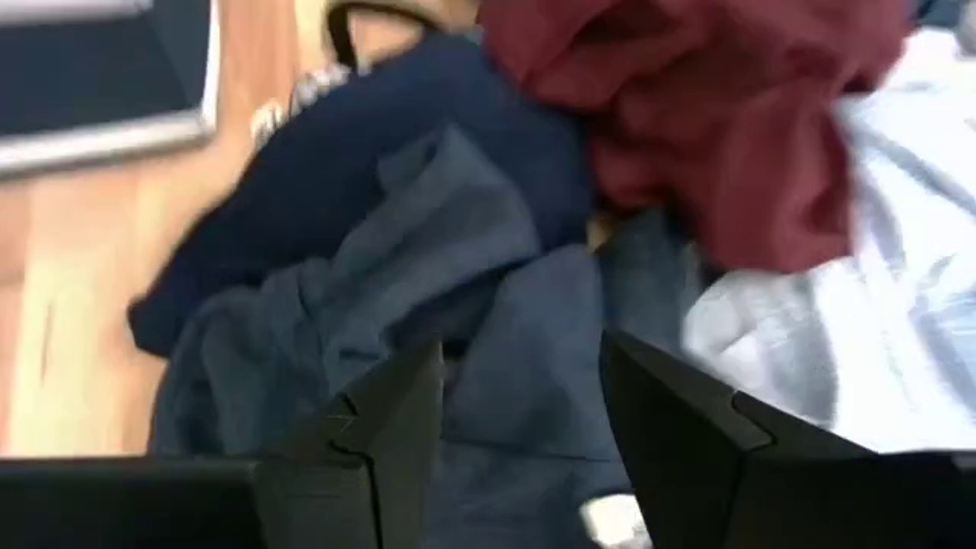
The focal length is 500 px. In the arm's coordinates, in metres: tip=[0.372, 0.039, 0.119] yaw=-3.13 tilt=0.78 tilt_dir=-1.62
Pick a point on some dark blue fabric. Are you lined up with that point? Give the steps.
Dark blue fabric: at (307, 195)
Spot straight below the gripper: (507, 402)
Gap right in the image ≈ -0.083 m
Gap up in the image ≈ 0.089 m
Image right, in the arm's axes = (cos(yaw), sin(yaw)) = (cos(-3.13), sin(-3.13)) = (-1.000, -0.012)
Image up, in the arm's axes = (-sin(yaw), cos(yaw)) = (0.012, -1.000)
Move = gap right · image right + gap up · image up = -0.083 · (-1.000, -0.012) + 0.089 · (0.012, -1.000) = (0.084, -0.088) m
Target = tip + move = (0.372, 0.039) + (0.084, -0.088) = (0.456, -0.049) m
Distance to move = √(0.084² + (-0.088)²) = 0.122 m
Lined up (within 0.02 m)? 0.122 ≥ 0.02, so no
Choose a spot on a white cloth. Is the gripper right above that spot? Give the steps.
White cloth: at (842, 340)
Spot straight below the gripper: (507, 402)
Gap right in the image ≈ 0.137 m
Gap up in the image ≈ 0.029 m
Image right, in the arm's axes = (cos(yaw), sin(yaw)) = (cos(-3.13), sin(-3.13)) = (-1.000, -0.012)
Image up, in the arm's axes = (-sin(yaw), cos(yaw)) = (0.012, -1.000)
Move = gap right · image right + gap up · image up = 0.137 · (-1.000, -0.012) + 0.029 · (0.012, -1.000) = (-0.137, -0.031) m
Target = tip + move = (0.372, 0.039) + (-0.137, -0.031) = (0.235, 0.008) m
Distance to move = √((-0.137)² + (-0.031)²) = 0.140 m
Lined up (within 0.02 m)? 0.140 ≥ 0.02, so no
